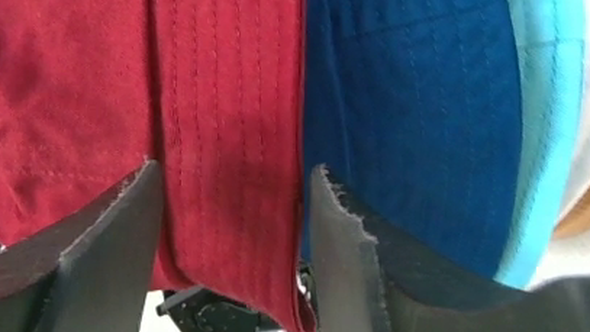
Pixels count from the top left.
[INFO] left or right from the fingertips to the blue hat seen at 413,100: right
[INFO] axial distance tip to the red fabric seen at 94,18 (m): 0.048
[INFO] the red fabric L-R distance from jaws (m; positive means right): -0.043
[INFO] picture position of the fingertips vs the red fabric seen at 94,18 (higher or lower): lower
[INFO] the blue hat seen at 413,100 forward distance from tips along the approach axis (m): 0.025
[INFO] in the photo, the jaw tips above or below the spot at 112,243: above
